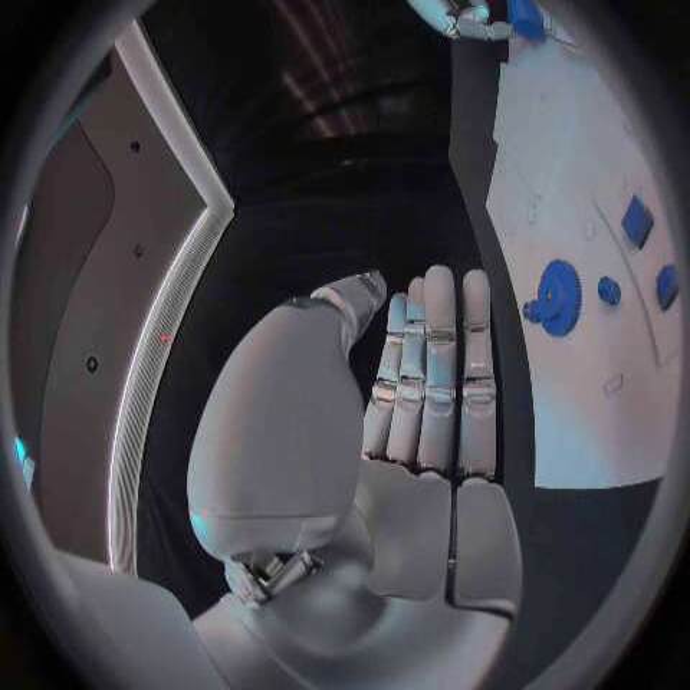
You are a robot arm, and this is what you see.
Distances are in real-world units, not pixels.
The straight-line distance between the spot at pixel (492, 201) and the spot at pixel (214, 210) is 178.4 centimetres.
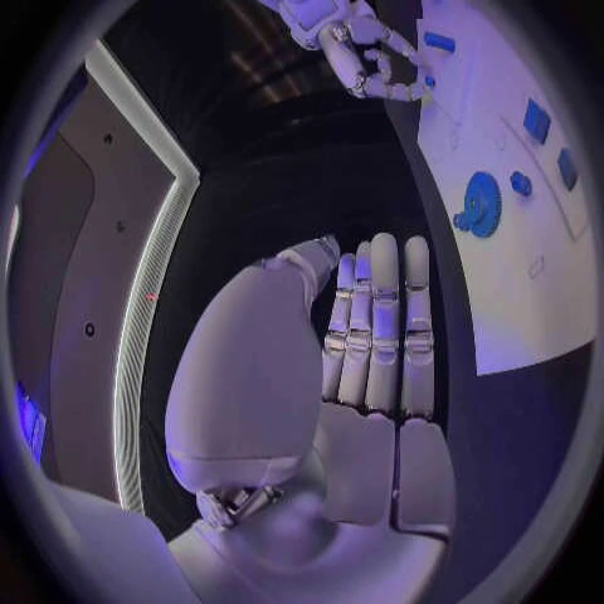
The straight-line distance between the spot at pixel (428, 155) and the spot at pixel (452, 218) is 14.1 centimetres.
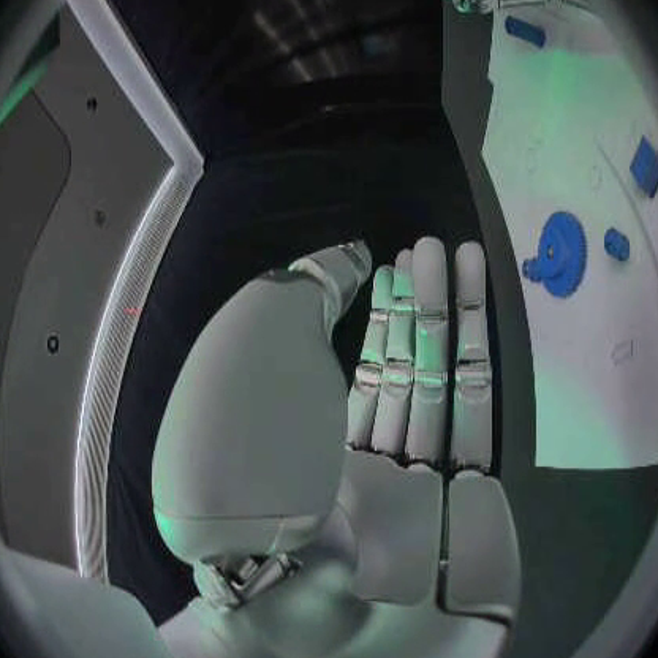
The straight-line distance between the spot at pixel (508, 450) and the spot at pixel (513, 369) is 9.3 centimetres.
